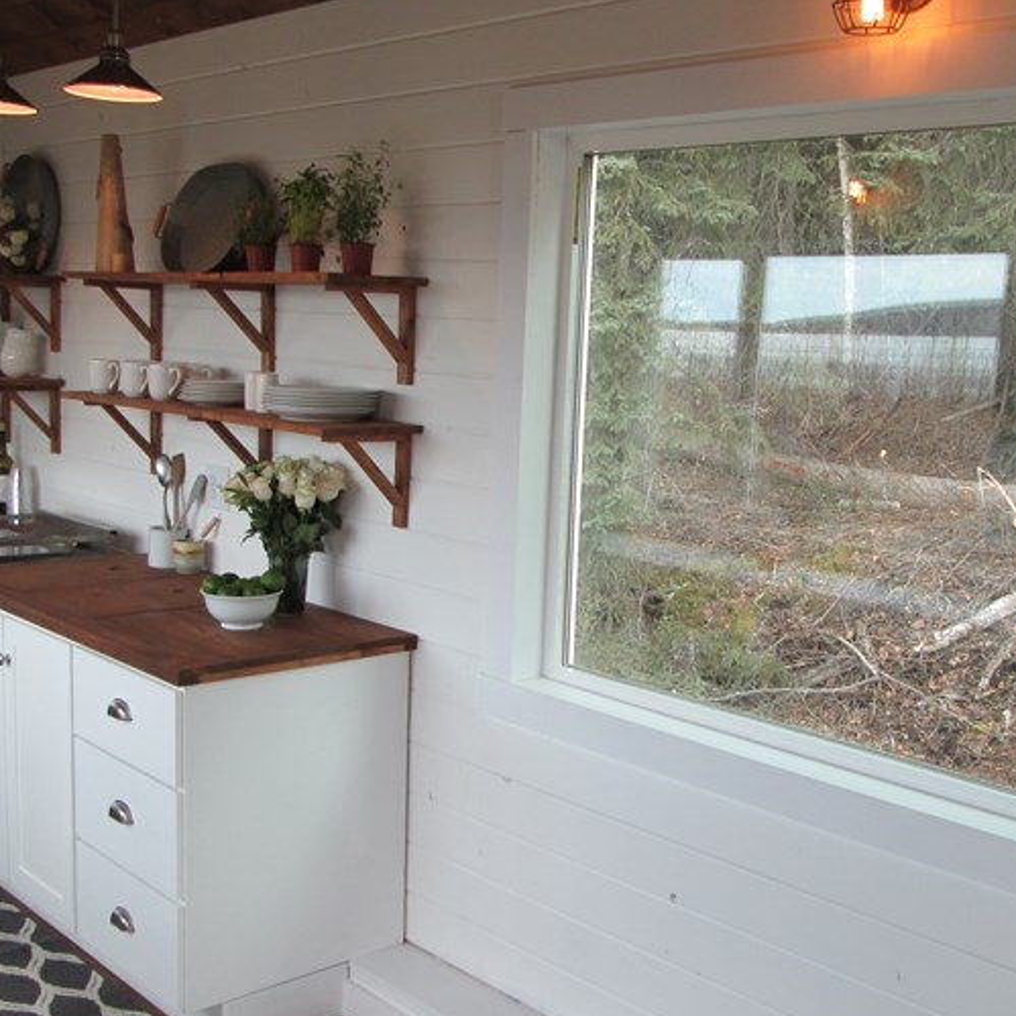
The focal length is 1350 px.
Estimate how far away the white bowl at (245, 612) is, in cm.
320.3
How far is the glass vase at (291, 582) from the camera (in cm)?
339.1
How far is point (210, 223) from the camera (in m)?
3.77
